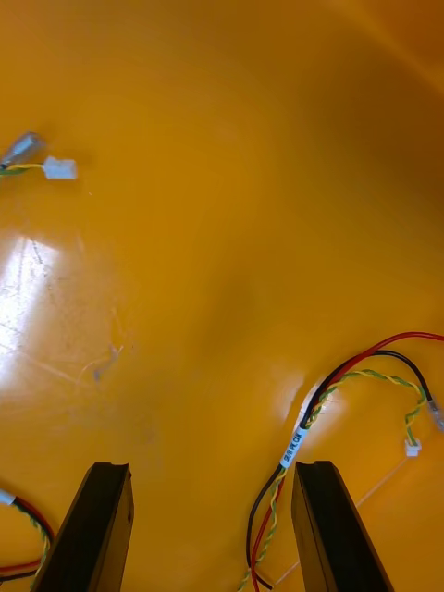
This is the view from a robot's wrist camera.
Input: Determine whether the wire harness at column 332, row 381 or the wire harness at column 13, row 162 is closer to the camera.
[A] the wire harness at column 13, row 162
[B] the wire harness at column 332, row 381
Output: A
